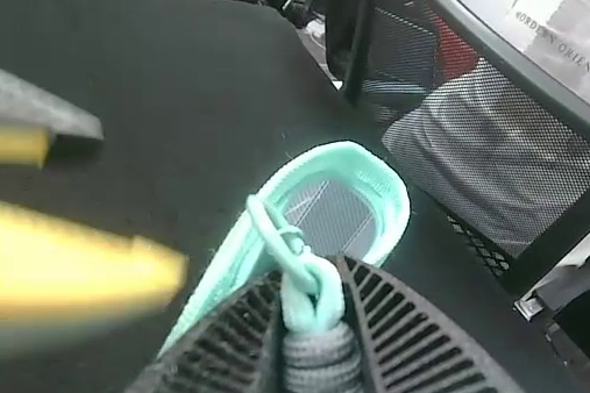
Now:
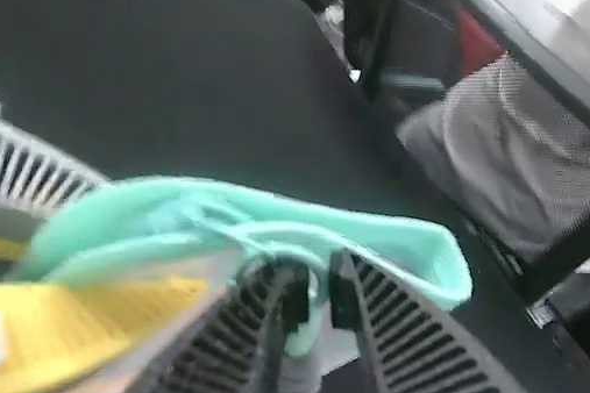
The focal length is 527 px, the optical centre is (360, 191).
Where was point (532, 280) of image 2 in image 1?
[518, 275]
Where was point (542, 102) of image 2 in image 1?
[519, 103]
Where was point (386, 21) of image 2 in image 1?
[366, 32]
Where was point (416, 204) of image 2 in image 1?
hidden
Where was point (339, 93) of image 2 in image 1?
[323, 102]
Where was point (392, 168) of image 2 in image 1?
hidden
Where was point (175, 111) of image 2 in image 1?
[165, 124]
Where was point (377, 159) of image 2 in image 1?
hidden
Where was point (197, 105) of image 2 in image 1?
[186, 118]
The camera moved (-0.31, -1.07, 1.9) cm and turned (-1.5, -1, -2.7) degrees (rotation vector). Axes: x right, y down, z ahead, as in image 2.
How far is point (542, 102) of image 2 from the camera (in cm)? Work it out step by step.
In image 1: (519, 103)
Lens distortion: small
With the camera's turn undone = (519, 103) rotated by (1.5, 1, 2.7) degrees = (534, 96)
Disparity in x = 534 - 542 = -8 px, too small to triangulate
Estimated depth ≈ 63.4 cm
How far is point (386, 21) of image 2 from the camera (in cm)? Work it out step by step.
In image 1: (366, 32)
Lens distortion: small
With the camera's turn undone = (366, 32) rotated by (1.5, 1, 2.7) degrees = (383, 17)
Disparity in y = 17 - 21 = -4 px, too small to triangulate
Estimated depth ≈ 72.5 cm
